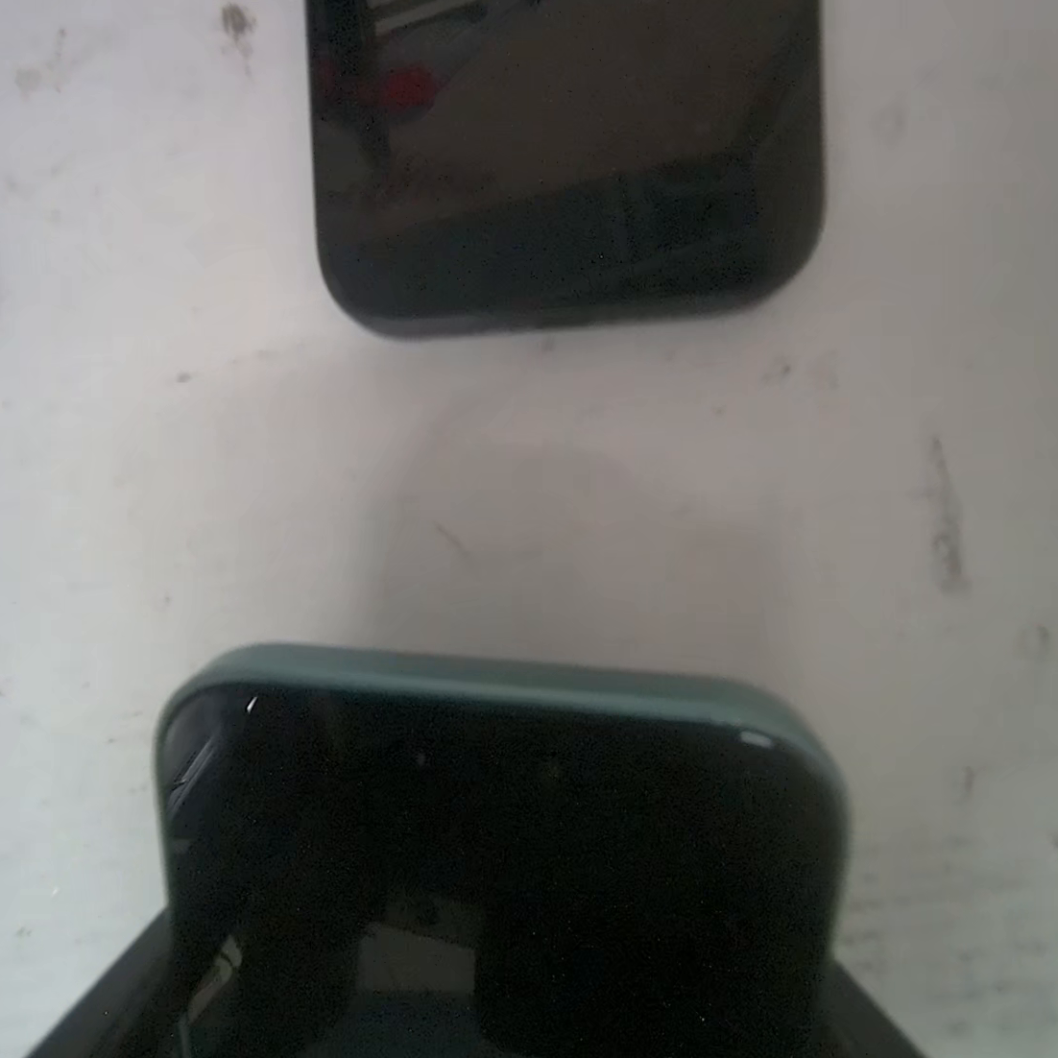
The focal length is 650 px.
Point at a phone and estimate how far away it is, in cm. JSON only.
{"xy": [567, 125], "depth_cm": 9.2}
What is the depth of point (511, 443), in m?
0.100
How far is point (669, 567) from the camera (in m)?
0.098
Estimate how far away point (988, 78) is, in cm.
9.2
